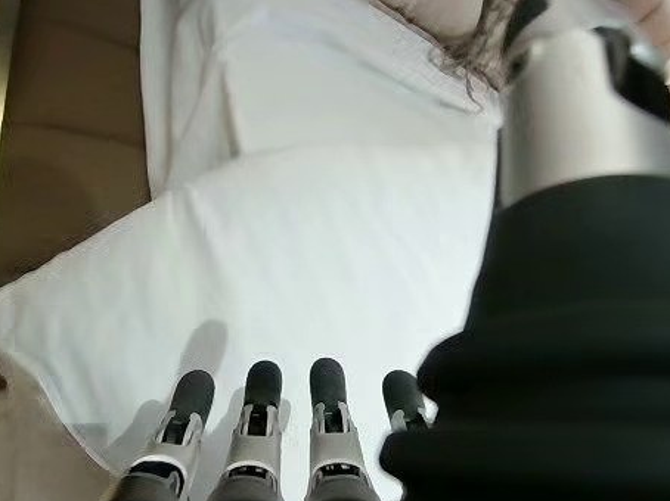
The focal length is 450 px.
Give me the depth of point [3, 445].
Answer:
about 0.284 m
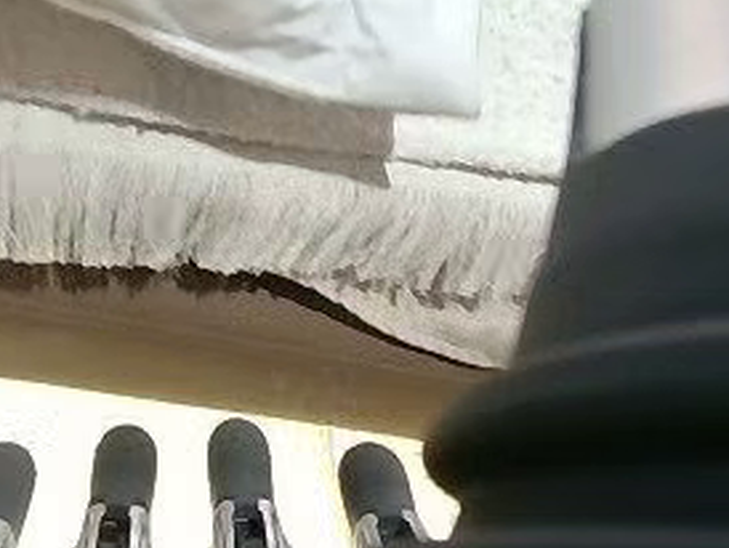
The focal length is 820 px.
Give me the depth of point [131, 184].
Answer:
about 0.232 m
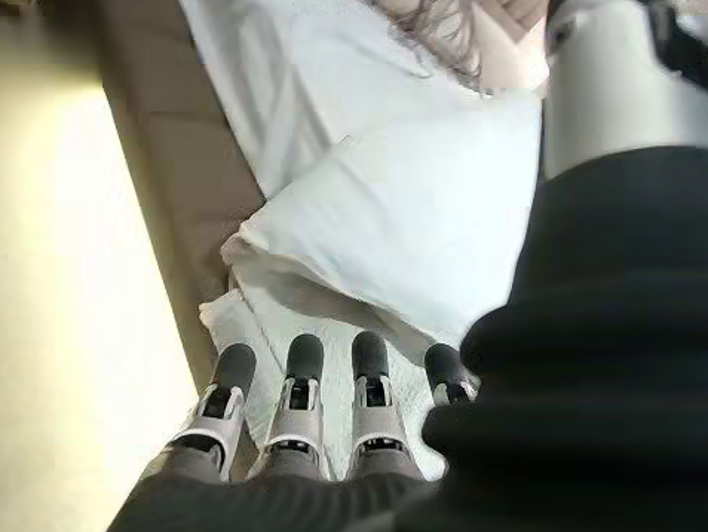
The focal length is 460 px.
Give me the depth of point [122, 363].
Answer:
about 0.657 m
